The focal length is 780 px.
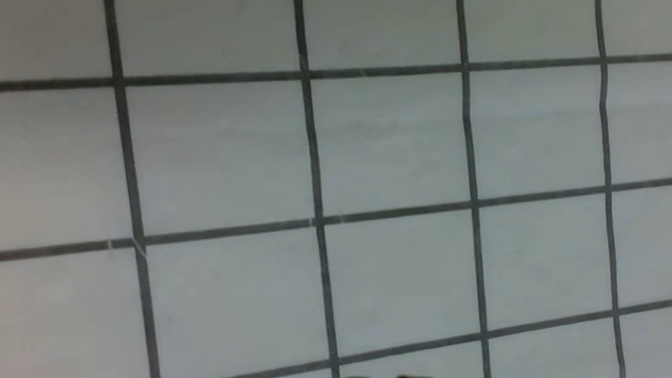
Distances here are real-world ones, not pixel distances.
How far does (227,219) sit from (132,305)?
4.0 cm

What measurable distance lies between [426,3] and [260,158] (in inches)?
3.16

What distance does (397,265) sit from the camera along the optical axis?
0.887ft

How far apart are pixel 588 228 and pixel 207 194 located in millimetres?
142

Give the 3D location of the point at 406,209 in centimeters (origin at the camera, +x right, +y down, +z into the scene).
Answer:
(2.5, 0.7, 27.2)

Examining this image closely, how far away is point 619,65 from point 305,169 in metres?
0.128

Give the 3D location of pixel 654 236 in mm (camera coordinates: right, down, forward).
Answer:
(124, 18, 298)

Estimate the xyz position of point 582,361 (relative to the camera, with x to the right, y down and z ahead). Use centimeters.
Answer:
(9.4, 6.6, 28.9)

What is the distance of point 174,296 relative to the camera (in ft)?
0.826

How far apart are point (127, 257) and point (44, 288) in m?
0.026

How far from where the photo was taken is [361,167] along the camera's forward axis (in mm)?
268

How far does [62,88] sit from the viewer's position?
0.802 ft

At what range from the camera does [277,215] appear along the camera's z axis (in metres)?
0.261

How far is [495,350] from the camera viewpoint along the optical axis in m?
0.279

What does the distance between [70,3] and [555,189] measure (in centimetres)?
17.7

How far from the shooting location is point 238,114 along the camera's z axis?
0.845 ft

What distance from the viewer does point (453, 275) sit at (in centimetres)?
27.6

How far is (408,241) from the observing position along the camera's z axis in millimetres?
272
